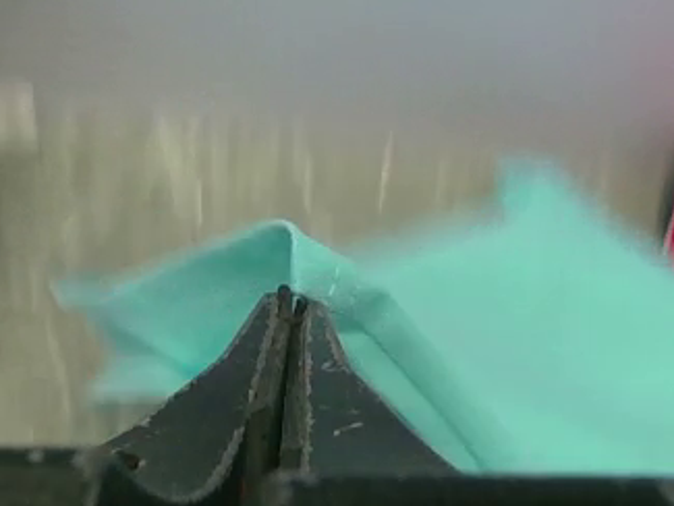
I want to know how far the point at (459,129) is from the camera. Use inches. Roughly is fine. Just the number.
29
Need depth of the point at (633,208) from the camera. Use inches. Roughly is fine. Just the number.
33
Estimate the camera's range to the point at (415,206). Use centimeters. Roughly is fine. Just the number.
74
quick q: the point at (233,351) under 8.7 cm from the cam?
No.
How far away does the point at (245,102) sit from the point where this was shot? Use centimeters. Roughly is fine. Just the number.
66
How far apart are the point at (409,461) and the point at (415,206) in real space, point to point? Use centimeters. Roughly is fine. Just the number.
67
